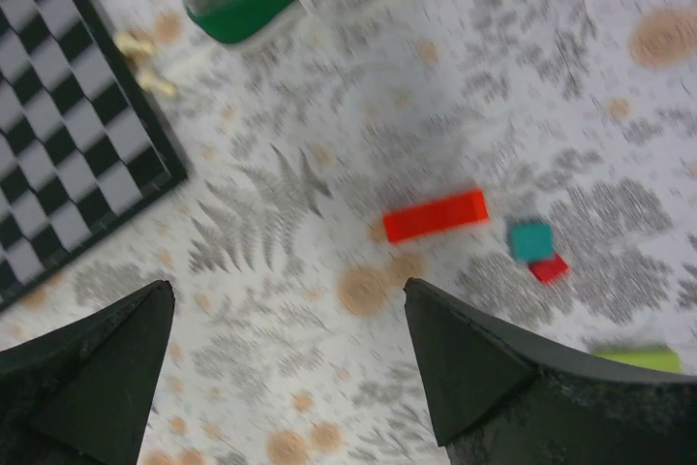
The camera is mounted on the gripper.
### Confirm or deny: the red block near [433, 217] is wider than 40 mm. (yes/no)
no

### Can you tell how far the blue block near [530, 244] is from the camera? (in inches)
11.8

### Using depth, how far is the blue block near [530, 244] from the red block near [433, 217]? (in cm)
7.1

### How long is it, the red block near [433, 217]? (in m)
0.075

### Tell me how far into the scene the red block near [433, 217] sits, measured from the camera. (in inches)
13.1

